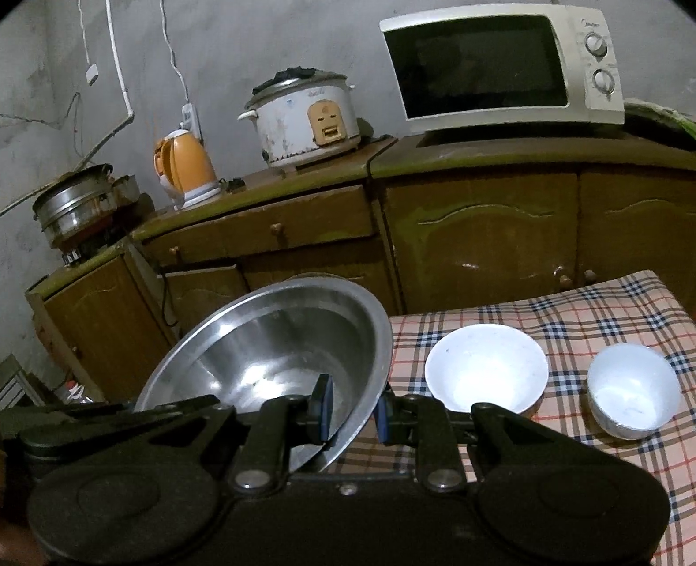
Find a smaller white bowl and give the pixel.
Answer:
[631, 390]

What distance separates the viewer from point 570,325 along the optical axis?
1.412 feet

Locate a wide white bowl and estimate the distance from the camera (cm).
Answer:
(485,368), 40.4 cm

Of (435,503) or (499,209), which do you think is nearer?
(435,503)

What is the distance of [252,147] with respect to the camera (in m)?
1.156

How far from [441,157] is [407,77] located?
18.6cm

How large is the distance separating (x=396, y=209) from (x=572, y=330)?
38.4cm

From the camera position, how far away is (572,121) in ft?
1.538

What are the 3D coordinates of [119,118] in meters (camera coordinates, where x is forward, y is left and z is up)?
(1.226, 1.160, 0.868)

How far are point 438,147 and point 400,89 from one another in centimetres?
13.8

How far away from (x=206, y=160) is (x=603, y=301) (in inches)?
42.52

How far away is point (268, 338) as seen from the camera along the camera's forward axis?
8.59 inches

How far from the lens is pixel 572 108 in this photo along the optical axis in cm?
45.4

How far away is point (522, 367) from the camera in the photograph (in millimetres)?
370

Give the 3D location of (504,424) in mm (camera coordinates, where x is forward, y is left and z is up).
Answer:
(74, -41, -37)

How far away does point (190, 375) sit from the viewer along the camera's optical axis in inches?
7.86

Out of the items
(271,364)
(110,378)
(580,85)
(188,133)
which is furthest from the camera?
(110,378)

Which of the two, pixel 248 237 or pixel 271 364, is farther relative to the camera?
pixel 248 237

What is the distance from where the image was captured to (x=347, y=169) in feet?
1.990
